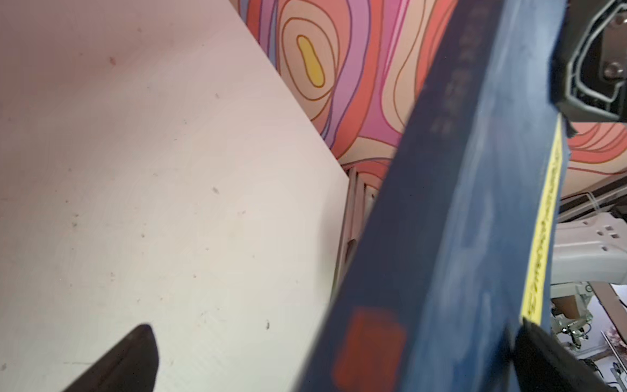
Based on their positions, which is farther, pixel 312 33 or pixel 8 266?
pixel 312 33

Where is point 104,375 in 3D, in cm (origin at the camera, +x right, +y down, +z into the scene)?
(-4.4, 3.4, 8.4)

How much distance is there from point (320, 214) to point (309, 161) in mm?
85

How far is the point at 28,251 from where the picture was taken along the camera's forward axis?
205 mm

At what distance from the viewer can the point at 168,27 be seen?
38.8 cm

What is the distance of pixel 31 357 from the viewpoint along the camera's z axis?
191 mm

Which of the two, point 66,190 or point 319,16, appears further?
point 319,16

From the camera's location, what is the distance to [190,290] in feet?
0.93

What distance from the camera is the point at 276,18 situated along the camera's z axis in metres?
0.61

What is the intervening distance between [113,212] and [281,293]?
176 millimetres

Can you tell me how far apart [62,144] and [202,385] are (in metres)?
0.17

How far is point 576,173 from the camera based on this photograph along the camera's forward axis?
0.65 m

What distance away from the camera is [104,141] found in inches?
10.48

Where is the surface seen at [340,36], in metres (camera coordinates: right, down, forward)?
(0.050, -0.264, 0.604)

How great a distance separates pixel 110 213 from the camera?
25.0 cm

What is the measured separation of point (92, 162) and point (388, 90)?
0.51 m

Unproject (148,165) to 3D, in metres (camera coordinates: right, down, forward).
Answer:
(-0.130, -0.024, 0.292)

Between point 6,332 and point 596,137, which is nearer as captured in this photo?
point 6,332

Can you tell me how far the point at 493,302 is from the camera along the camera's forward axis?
0.09 meters

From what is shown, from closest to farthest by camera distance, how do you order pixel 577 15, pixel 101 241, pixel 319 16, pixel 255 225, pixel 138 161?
1. pixel 577 15
2. pixel 101 241
3. pixel 138 161
4. pixel 255 225
5. pixel 319 16

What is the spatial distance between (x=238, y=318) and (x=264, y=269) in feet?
0.20

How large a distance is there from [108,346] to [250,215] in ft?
0.57

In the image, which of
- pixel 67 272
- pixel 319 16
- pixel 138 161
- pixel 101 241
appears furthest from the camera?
pixel 319 16
